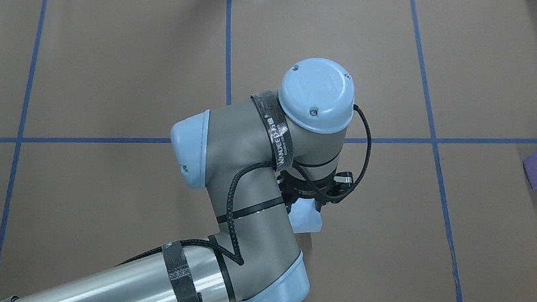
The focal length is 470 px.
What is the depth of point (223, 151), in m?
0.472
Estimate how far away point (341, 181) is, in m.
0.675
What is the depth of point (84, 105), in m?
0.926
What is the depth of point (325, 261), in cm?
81.8
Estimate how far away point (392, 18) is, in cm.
101.0
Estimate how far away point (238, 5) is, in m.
1.017
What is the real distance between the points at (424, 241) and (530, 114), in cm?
36.6
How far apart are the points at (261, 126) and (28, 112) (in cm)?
62.8
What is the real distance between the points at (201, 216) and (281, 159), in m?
0.385
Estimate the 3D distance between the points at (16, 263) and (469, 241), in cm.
79.9
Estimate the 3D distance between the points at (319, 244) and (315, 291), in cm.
8.4
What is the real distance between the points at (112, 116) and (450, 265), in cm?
68.9
